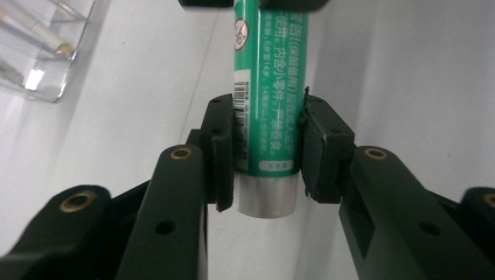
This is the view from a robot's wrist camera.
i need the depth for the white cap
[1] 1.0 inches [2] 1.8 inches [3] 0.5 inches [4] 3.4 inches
[4] 3.4 inches
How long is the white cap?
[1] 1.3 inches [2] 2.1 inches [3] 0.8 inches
[3] 0.8 inches
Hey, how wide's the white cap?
0.5 inches
